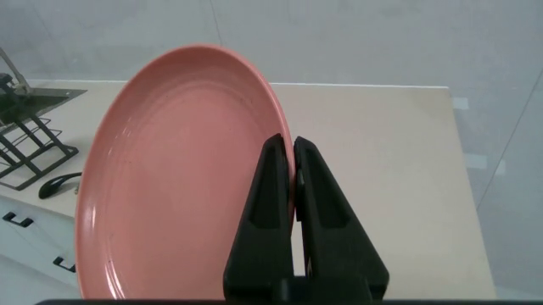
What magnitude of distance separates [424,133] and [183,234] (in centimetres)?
53.7

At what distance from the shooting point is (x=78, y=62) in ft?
3.875

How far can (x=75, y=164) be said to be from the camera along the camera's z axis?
0.670 m

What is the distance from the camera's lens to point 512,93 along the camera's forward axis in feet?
2.074

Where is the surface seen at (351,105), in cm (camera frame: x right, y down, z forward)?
(20.4, -11.6, 67.5)

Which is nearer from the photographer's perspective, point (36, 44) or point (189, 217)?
point (189, 217)

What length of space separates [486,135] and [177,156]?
2.726ft

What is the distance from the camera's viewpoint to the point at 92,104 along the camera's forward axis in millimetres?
977

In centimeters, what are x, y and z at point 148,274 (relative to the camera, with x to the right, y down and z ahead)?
(-6.9, 7.1, 16.0)

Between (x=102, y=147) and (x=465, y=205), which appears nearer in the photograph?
(x=102, y=147)

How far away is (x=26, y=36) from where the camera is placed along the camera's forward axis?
46.52 inches

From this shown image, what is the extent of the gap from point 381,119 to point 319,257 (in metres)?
0.595

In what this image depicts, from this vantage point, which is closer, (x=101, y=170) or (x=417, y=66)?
(x=101, y=170)

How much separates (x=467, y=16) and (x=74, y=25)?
1.271m

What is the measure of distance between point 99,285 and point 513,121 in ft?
2.886

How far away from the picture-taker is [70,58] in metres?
1.181

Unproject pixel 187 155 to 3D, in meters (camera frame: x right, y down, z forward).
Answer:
(-0.048, 0.002, 0.164)

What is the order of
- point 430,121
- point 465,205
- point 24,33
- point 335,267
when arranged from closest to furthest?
1. point 335,267
2. point 465,205
3. point 430,121
4. point 24,33

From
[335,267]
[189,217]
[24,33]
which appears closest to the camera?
[335,267]

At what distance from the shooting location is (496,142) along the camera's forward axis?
0.714 meters

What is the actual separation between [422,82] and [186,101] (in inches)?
27.58

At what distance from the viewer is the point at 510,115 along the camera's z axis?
66.4 cm

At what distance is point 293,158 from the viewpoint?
109 millimetres
